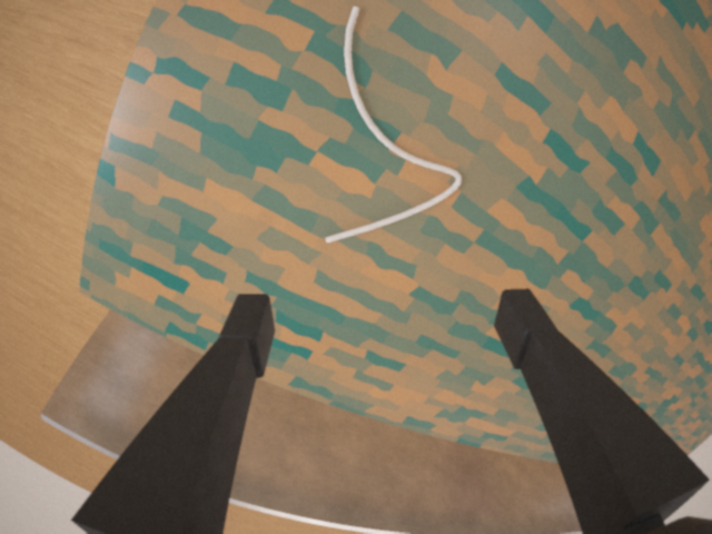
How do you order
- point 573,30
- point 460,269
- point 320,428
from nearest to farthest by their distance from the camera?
1. point 573,30
2. point 460,269
3. point 320,428

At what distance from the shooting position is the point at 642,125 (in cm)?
30.8

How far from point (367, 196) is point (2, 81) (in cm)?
175.1

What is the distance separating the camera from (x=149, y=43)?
262 millimetres

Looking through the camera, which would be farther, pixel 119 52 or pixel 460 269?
pixel 119 52

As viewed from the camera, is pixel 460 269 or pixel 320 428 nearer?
pixel 460 269

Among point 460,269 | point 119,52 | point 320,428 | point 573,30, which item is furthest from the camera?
point 119,52

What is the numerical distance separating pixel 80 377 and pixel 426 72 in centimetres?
64.8

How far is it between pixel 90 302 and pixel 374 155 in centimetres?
176.0

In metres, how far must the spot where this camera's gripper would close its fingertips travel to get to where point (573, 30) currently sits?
0.349

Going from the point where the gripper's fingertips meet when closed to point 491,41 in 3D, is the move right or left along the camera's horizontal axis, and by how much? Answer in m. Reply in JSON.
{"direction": "right", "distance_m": 0.112}

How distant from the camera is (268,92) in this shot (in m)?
0.297

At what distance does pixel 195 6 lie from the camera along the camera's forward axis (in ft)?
0.818

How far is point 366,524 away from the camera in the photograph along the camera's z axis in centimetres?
54.8

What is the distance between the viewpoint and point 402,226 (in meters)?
0.369

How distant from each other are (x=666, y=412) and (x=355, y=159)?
3.070ft

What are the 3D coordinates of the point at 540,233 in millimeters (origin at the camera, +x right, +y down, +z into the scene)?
(205, -38, 376)

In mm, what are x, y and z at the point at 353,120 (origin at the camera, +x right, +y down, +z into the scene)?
(-2, -131, 314)

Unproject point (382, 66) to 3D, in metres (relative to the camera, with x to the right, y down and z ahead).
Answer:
(0.023, -0.175, 0.289)

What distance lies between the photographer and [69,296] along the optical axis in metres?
1.456

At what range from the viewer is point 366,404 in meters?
0.511

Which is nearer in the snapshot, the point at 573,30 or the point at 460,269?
the point at 573,30

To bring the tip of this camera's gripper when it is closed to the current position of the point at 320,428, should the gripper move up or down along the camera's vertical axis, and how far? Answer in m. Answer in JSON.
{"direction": "down", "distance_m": 0.306}

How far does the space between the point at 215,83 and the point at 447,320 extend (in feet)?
1.187

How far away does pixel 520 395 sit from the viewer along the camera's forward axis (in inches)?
20.54

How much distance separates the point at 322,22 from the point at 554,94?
229mm

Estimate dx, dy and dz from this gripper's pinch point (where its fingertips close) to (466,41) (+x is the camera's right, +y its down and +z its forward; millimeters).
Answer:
(88, -214, 162)
